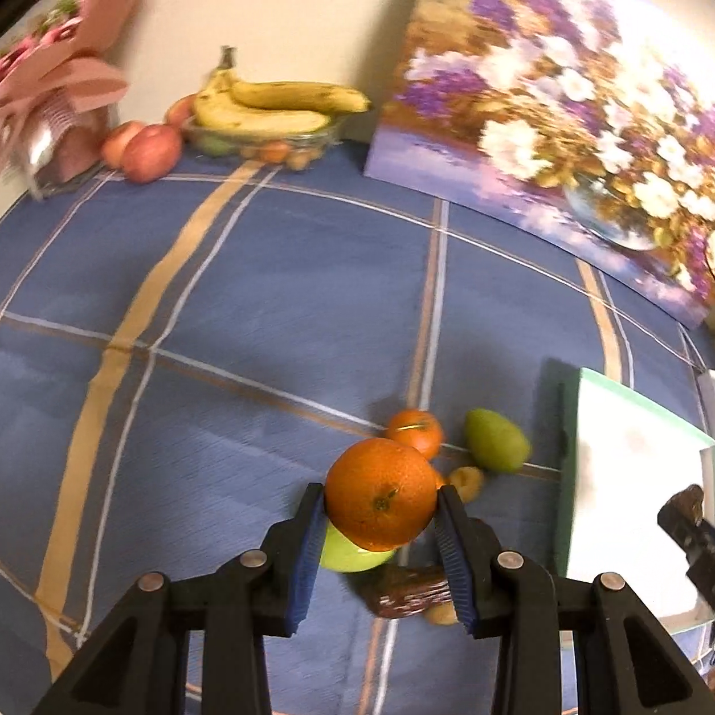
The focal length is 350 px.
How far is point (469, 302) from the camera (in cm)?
29.0
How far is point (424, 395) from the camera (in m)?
0.247
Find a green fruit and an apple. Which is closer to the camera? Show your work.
Green fruit: pixel (499, 448), depth ≈ 21.3 cm
Apple: pixel (151, 155), depth ≈ 25.0 cm
Compare the depths: 21.3 < 25.0
Closer to the camera: green fruit
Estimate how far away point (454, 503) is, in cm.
9.7
